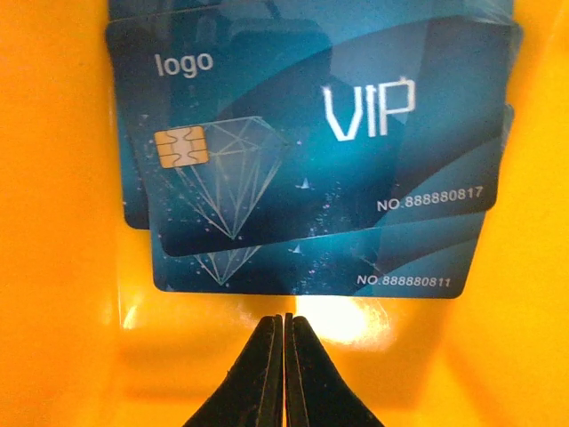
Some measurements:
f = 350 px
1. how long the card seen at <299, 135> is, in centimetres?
Looks like 8.6 cm.
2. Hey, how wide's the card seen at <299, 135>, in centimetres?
Approximately 4.9 cm.
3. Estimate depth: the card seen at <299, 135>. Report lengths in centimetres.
8.0 cm, roughly.
